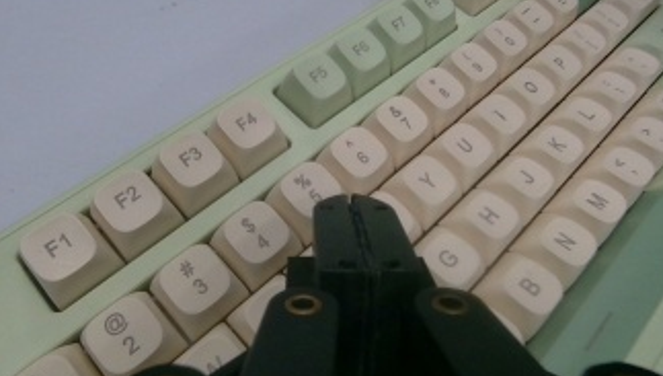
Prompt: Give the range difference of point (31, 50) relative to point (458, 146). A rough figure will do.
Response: about 5 centimetres

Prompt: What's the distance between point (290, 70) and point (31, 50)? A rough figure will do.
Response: about 13 centimetres

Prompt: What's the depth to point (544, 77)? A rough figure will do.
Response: about 16 centimetres

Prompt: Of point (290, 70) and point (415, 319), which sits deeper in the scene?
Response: point (290, 70)

